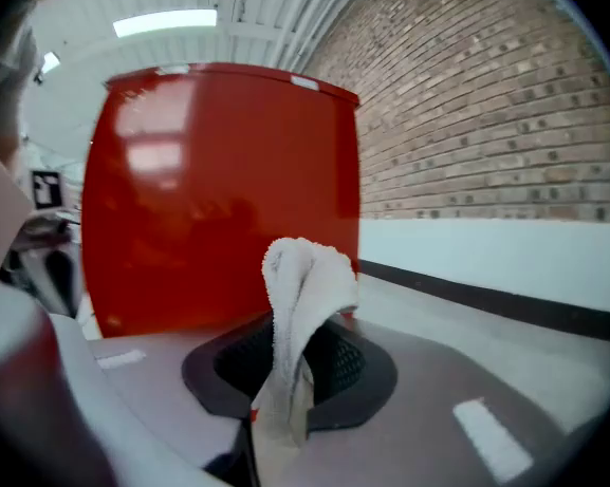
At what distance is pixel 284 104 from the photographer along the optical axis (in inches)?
5.86

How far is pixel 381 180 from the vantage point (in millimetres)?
886

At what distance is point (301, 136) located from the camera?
0.163m

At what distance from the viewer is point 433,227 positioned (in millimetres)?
633

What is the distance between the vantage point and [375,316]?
0.539 meters

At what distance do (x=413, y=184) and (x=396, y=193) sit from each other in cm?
11.2

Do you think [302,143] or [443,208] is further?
[443,208]

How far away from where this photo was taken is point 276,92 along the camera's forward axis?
0.467ft

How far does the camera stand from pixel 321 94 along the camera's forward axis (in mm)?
165

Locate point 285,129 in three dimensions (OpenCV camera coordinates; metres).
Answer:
(-0.020, -0.129, 0.155)

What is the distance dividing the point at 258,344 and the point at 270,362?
1.08 inches

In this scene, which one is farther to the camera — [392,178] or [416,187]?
[392,178]

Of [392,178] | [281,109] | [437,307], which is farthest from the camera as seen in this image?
[392,178]

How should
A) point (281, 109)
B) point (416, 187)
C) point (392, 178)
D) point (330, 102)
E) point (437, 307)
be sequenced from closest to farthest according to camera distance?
point (281, 109)
point (330, 102)
point (437, 307)
point (416, 187)
point (392, 178)

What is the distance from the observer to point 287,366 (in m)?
0.087

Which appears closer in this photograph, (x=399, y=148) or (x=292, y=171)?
(x=292, y=171)

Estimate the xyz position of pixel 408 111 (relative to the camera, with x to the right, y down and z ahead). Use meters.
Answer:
(0.570, -0.693, 0.618)

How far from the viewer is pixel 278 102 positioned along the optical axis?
0.146m

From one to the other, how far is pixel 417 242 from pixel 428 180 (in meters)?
0.306

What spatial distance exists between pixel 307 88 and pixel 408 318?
2.241 feet

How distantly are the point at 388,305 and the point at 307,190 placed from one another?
63.1 centimetres

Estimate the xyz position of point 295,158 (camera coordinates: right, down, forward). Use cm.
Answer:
(-1.0, -9.4, 16.4)

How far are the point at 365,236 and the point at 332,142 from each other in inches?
36.43
